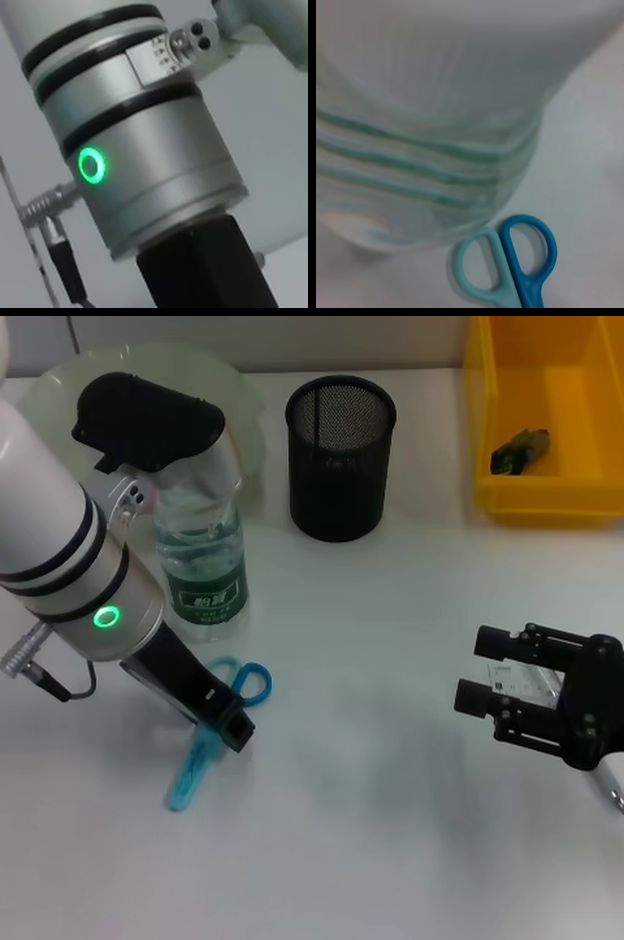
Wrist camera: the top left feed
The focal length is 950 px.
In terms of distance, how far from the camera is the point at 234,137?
36.47 inches

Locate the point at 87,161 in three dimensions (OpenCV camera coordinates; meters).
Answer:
(-0.026, 0.003, 0.390)

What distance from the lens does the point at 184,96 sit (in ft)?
1.295

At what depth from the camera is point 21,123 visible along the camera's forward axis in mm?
878

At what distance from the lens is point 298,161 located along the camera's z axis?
0.943 meters

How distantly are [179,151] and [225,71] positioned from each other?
0.545m

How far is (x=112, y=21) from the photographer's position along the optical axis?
387 mm

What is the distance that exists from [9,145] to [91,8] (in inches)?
19.81

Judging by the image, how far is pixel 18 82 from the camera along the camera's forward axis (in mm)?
874

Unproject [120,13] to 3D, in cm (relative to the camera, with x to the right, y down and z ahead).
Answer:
(-1.4, -5.7, 38.9)

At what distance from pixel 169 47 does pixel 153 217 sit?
70 millimetres

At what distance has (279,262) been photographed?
890 mm

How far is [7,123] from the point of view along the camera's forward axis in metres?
0.874

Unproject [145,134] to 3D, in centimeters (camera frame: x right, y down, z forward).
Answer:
(-0.3, -0.8, 38.2)

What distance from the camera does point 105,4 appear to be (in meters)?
0.389
